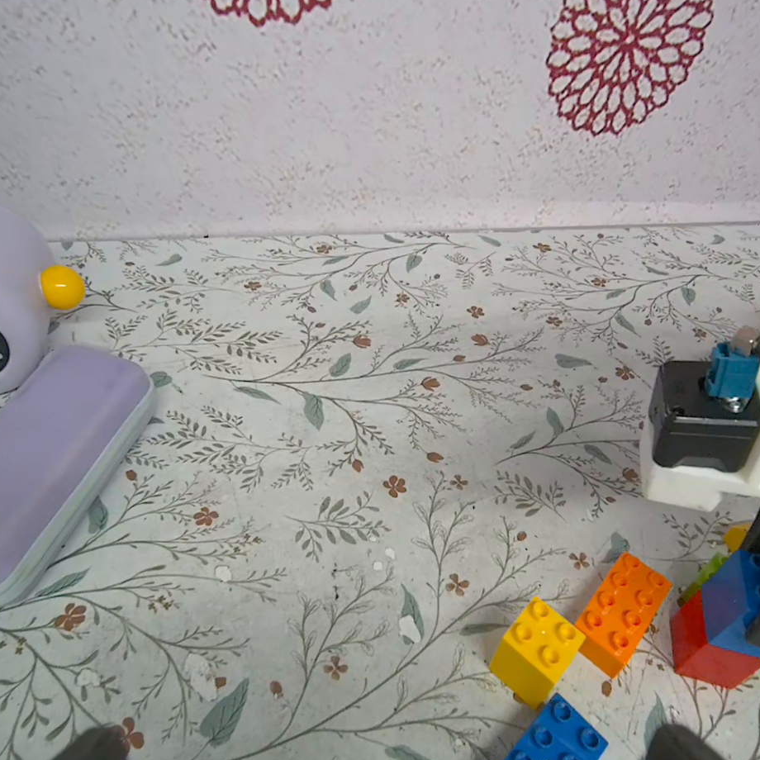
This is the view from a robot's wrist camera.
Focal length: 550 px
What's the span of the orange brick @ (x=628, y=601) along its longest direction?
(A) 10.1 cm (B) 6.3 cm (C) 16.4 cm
(B) 6.3 cm
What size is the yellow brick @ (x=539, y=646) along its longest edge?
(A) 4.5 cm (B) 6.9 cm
(A) 4.5 cm
